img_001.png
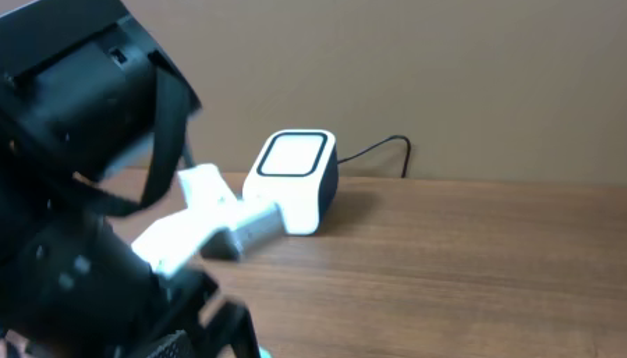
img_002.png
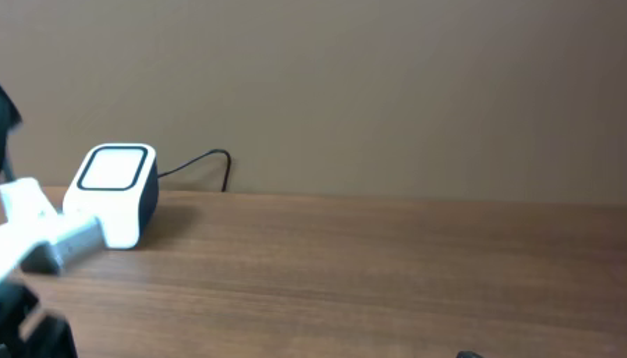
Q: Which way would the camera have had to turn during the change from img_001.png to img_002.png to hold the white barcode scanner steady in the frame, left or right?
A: Left
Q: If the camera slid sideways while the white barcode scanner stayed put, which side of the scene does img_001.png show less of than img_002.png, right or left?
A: Right
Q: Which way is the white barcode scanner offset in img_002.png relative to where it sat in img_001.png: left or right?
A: Left
